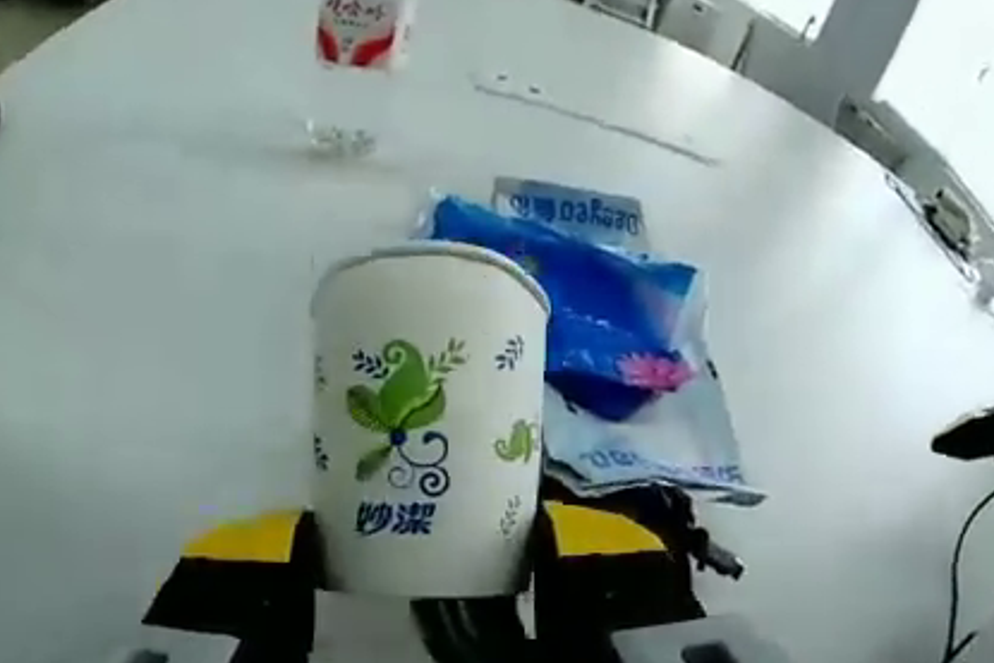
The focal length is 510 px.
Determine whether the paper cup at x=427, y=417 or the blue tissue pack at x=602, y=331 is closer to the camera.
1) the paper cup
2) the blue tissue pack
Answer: 1) the paper cup
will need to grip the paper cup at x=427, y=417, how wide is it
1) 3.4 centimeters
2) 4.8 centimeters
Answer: 2) 4.8 centimeters
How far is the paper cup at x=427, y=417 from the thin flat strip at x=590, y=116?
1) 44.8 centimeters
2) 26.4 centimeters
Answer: 1) 44.8 centimeters
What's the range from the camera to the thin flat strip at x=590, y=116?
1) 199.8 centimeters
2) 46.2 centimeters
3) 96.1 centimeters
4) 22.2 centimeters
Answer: 2) 46.2 centimeters
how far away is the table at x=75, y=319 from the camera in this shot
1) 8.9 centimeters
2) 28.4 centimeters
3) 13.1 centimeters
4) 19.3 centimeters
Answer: 4) 19.3 centimeters
